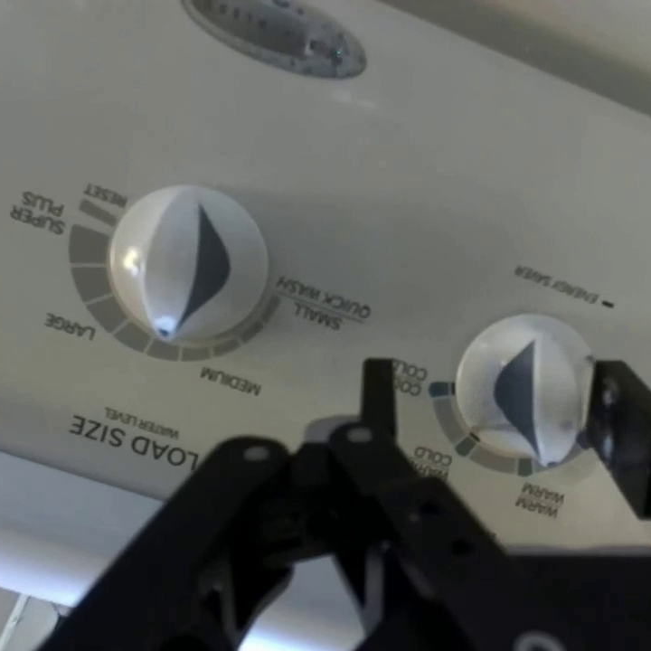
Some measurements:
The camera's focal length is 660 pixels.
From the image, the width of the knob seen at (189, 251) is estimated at 3.9 centimetres.
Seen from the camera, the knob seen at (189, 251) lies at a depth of 14.9 centimetres.
